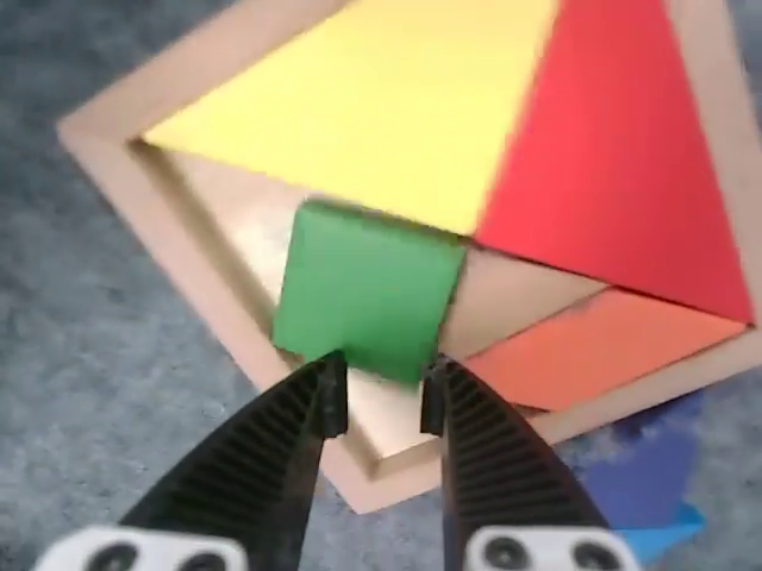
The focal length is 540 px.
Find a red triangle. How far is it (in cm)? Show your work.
Pixel: (606, 155)
Edges: (611, 283), (681, 55)
Span in pixels = sqrt((681 - 611)**2 + (283 - 55)**2) = 239 px
True span ~ 4.7 cm
Depth = focal length * true span / span in pixels = 540 * 4.7 / 239 = 10.6 cm
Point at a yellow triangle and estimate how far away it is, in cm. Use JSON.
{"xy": [369, 108], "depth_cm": 10.2}
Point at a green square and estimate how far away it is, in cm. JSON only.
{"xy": [362, 292], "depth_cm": 11.8}
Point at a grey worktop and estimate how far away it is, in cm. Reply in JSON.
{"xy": [72, 357], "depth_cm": 13.5}
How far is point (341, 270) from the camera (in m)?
0.12
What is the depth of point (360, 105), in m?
0.10
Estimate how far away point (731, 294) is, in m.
0.12
